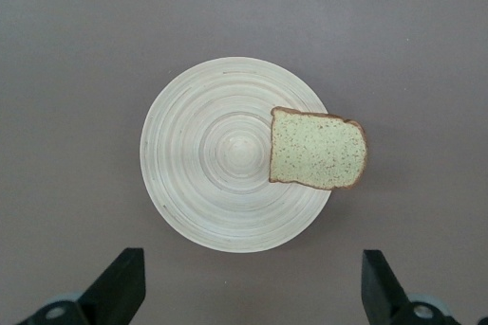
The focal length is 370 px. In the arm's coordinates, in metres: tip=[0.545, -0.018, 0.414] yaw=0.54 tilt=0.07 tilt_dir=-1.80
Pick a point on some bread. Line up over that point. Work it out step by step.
Bread: at (318, 149)
Going straight down, the gripper lands at: (283, 125)
Offset right in the picture ≈ 0.050 m
Offset up in the picture ≈ -0.033 m
Picture right, in the arm's axes = (cos(yaw), sin(yaw)) = (cos(0.54), sin(0.54)) = (0.858, 0.514)
Picture up, in the arm's axes = (-sin(yaw), cos(yaw)) = (-0.514, 0.858)
Move = offset right × picture right + offset up × picture up = 0.050 × (0.858, 0.514) + (-0.033) × (-0.514, 0.858) = (0.060, -0.003) m
Goal = tip + move = (0.545, -0.018) + (0.060, -0.003) = (0.605, -0.021) m
Distance to move = √(0.060² + (-0.003)²) = 0.060 m
Lined up before the move (within 0.02 m)? 0.060 ≥ 0.02, so no
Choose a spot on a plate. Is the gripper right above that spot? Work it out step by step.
Plate: at (206, 130)
Going straight down, the gripper lands at: (283, 125)
Offset right in the picture ≈ -0.122 m
Offset up in the picture ≈ -0.012 m
Picture right, in the arm's axes = (cos(yaw), sin(yaw)) = (cos(0.54), sin(0.54)) = (0.858, 0.514)
Picture up, in the arm's axes = (-sin(yaw), cos(yaw)) = (-0.514, 0.858)
Move = offset right × picture right + offset up × picture up = -0.122 × (0.858, 0.514) + (-0.012) × (-0.514, 0.858) = (-0.099, -0.073) m
Goal = tip + move = (0.545, -0.018) + (-0.099, -0.073) = (0.446, -0.091) m
Distance to move = √((-0.099)² + (-0.073)²) = 0.123 m
Lined up (within 0.02 m)? 0.123 ≥ 0.02, so no
